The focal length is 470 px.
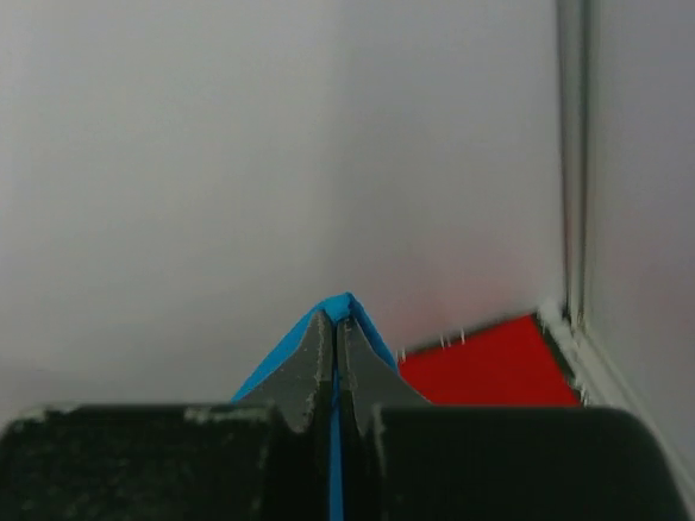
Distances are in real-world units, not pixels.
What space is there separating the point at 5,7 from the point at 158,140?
0.154 meters

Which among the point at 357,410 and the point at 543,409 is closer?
the point at 543,409

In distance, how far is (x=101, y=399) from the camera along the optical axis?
0.714 m

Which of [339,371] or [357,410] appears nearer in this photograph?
[357,410]

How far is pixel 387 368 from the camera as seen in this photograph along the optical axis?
0.098 m

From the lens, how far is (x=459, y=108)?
1.626ft

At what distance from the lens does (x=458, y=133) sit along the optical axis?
515mm

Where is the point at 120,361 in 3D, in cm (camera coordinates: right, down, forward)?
(-32.8, 14.5, 66.4)

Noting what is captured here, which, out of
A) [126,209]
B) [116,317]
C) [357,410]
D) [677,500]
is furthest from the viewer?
[116,317]

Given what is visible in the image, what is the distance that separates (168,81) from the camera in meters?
0.429

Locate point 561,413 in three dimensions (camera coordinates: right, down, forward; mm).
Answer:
(16, 11, 34)

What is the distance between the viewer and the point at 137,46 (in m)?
0.405

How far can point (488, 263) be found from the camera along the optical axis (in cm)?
65.7

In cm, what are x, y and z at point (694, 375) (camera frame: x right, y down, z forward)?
(34.5, 11.4, 46.3)

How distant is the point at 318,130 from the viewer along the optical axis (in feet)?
1.594

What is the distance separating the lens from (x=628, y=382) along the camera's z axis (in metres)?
0.618

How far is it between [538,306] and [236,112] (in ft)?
1.783

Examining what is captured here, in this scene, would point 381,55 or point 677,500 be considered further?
point 381,55

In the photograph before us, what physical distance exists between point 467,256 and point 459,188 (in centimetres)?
11.4

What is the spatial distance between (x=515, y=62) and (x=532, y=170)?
14.1cm

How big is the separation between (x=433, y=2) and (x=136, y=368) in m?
0.611

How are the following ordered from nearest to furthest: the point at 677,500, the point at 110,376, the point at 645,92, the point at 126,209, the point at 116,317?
the point at 677,500, the point at 645,92, the point at 126,209, the point at 116,317, the point at 110,376

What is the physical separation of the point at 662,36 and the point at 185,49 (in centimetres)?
38.4
